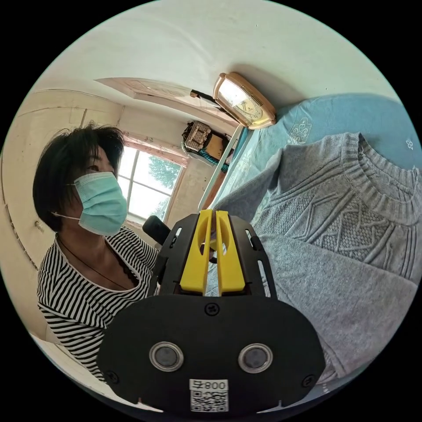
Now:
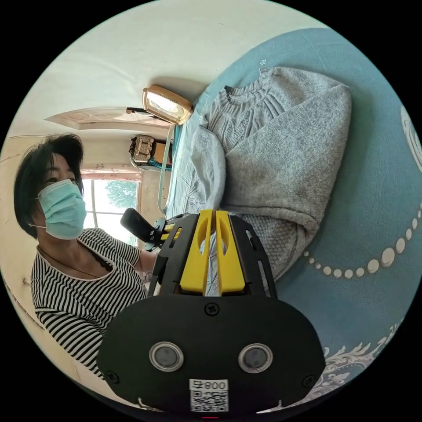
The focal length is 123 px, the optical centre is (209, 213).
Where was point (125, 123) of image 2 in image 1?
[186, 106]
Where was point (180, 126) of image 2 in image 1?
[250, 131]
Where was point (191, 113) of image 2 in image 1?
[273, 123]
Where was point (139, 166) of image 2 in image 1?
[188, 152]
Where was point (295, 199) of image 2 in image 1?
out of view
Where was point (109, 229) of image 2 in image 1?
[140, 200]
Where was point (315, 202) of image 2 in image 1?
out of view
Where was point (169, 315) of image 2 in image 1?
on the gripper
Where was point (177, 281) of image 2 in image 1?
on the gripper
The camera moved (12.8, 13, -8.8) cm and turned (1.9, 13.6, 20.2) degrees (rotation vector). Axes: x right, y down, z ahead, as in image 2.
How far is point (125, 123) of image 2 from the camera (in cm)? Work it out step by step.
Match in image 1: (186, 106)
Lens distortion: too large to triangulate
Depth ~ 128.6 cm
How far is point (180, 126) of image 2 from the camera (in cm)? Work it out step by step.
Match in image 1: (250, 131)
Lens distortion: too large to triangulate
Depth ~ 82.2 cm
